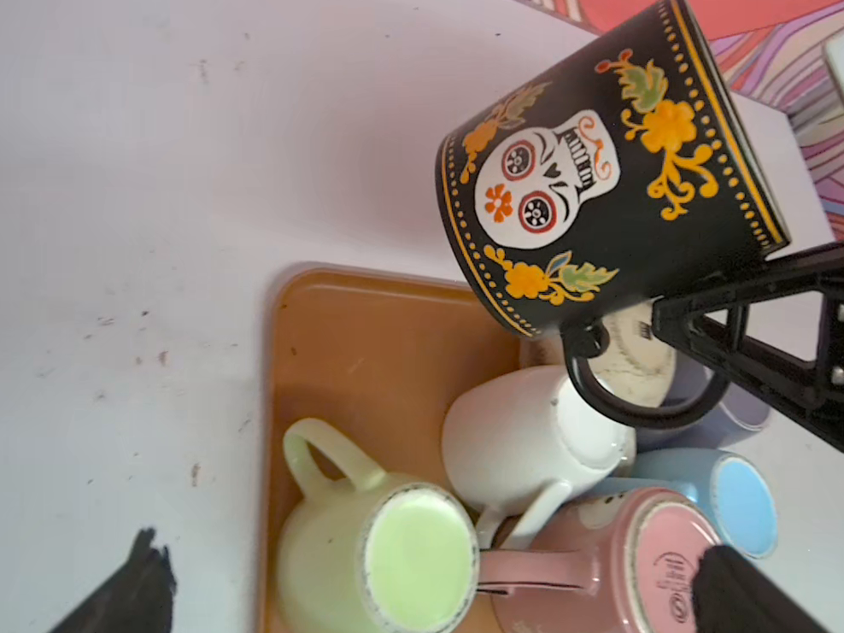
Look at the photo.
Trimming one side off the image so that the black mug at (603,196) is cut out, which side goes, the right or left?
Right.
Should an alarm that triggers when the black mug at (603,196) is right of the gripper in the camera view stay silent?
No.
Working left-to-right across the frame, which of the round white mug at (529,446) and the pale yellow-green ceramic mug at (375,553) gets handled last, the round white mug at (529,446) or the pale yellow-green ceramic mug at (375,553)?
The round white mug.
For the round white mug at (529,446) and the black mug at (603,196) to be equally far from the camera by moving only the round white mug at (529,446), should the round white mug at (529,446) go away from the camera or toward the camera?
Toward the camera.
